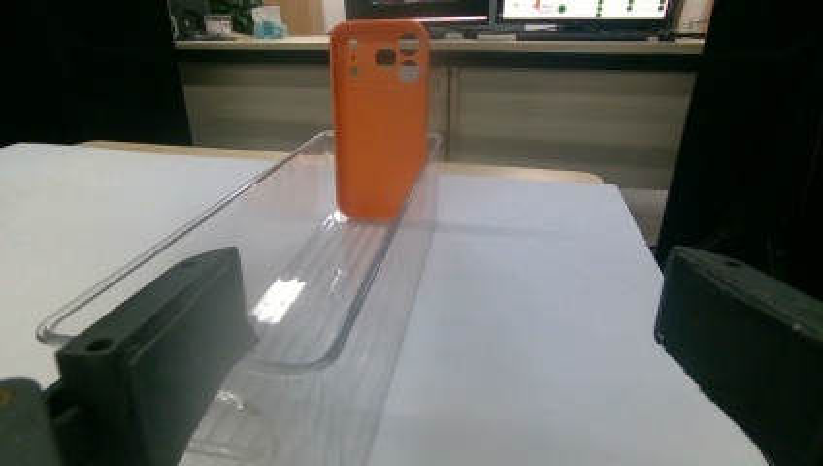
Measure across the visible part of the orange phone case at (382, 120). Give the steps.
True size ~ 7.3 cm
Opposite edges: (334, 120), (426, 120)
Size in pixels = 426 - 334 = 92 px
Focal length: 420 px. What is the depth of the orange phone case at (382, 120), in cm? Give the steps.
Distance = focal length * true size / size in pixels = 420 * 7.3 / 92 = 33.3 cm
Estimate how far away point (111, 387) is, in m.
0.055
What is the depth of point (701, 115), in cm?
107.0
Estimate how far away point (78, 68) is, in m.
1.328
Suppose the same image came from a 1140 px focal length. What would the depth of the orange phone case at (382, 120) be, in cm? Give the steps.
Distance = focal length * true size / size in pixels = 1140 * 7.3 / 92 = 90.5 cm
